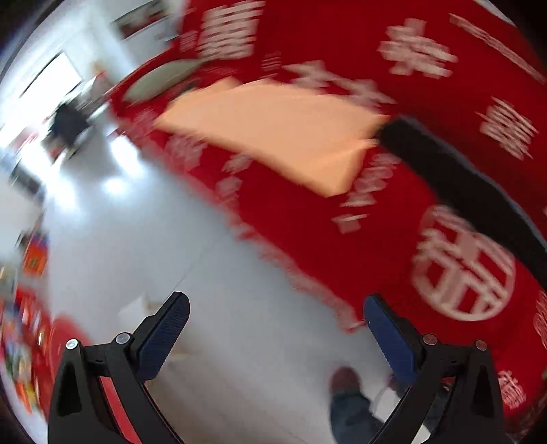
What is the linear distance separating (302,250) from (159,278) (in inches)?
27.43

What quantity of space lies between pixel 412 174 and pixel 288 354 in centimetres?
68.0

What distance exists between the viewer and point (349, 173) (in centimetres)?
39.6

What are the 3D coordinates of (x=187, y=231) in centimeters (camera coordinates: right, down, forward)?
(-38.3, 0.3, 88.1)

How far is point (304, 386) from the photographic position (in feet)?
1.964

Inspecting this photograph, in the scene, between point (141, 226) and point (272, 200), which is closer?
point (272, 200)

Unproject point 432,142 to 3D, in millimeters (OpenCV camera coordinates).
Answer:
(430, -239, 408)

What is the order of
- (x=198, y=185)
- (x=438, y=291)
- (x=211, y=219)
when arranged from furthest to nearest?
1. (x=211, y=219)
2. (x=198, y=185)
3. (x=438, y=291)

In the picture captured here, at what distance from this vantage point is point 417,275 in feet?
1.019

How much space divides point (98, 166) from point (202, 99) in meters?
1.338

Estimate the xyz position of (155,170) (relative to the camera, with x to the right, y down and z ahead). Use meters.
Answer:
(-0.697, -0.352, 1.058)

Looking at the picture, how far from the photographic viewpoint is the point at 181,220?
0.906 meters

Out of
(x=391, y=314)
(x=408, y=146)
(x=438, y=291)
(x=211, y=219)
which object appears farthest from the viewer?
(x=211, y=219)

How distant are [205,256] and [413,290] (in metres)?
0.746

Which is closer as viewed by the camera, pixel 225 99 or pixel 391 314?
pixel 391 314

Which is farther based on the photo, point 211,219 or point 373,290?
point 211,219

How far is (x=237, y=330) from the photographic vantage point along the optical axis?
27.73 inches

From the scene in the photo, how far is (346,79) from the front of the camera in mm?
529

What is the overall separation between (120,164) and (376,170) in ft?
5.160

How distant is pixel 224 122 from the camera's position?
0.535 metres

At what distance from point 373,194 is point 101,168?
1850mm

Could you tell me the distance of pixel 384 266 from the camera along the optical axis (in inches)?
13.28

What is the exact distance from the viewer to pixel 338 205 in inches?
14.89
